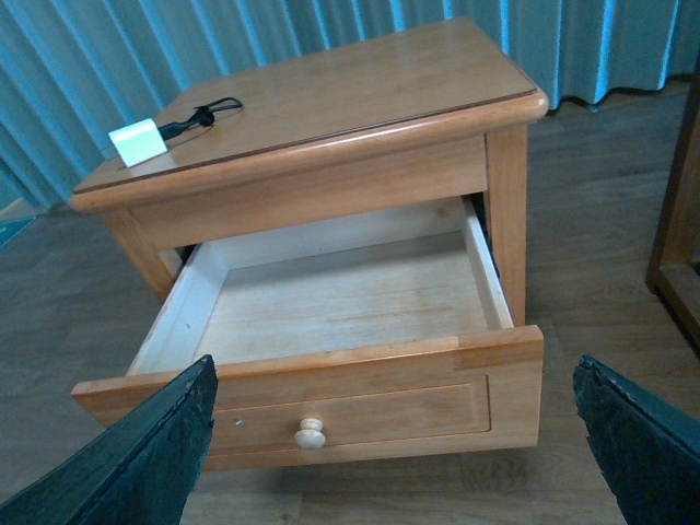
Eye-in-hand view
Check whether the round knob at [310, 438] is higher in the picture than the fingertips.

No.

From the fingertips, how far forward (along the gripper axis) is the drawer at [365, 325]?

Close to 308 mm.

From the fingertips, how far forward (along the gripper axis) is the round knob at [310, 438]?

Close to 154 mm.

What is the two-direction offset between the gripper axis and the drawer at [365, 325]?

It's 7 mm right and 225 mm down in the gripper's frame.

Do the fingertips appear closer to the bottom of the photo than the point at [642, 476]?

No.

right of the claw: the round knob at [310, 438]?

No

